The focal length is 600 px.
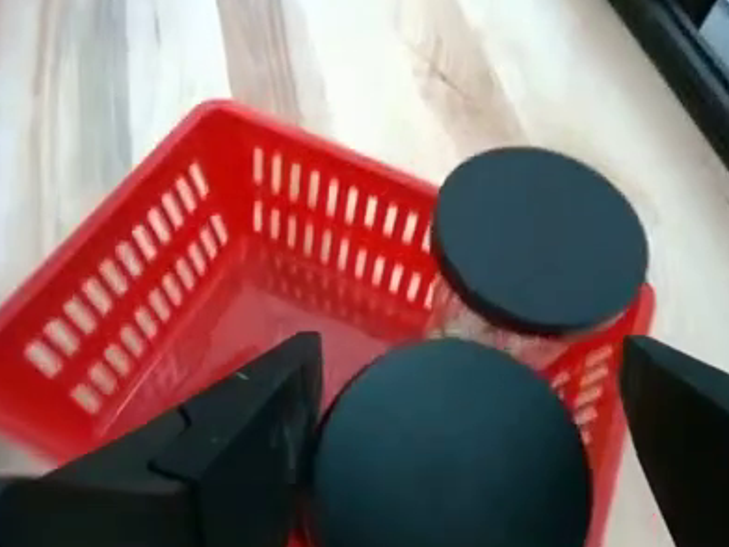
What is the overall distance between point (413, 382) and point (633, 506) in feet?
0.449

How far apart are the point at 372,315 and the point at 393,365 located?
0.399 ft

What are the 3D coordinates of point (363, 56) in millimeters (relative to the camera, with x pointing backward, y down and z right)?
(-303, -110, 0)

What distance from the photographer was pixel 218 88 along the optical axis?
0.930 feet

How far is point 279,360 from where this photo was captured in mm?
95

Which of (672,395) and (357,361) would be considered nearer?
(672,395)

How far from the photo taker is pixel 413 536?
0.090 m

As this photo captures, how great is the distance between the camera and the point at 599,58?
12.52 inches

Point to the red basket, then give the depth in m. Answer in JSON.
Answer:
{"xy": [118, 319], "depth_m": 0.190}

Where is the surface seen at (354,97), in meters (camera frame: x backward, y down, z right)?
(-0.287, -0.084, -0.004)

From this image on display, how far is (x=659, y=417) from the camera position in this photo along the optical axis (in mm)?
89

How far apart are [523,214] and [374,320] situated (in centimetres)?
10.7

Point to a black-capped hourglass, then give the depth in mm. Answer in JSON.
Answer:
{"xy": [536, 244], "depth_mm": 121}

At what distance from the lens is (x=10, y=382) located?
0.162 metres

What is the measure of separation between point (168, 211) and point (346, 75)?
13.6cm

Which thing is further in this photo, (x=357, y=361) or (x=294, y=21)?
(x=294, y=21)

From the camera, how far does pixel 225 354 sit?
214 mm

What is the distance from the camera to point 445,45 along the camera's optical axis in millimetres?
313

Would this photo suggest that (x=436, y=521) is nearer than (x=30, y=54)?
Yes
